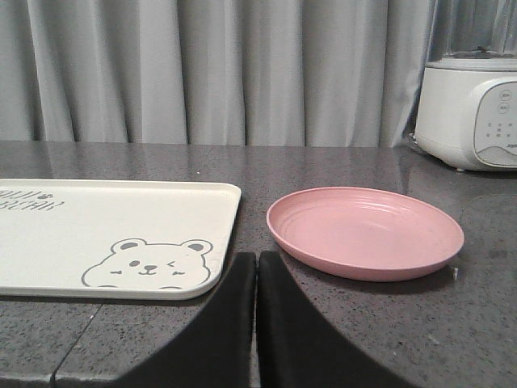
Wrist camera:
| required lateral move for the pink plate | right |
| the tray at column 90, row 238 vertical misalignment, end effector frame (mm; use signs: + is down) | 141 |
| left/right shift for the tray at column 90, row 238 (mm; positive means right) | -175 |
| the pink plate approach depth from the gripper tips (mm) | 283 |
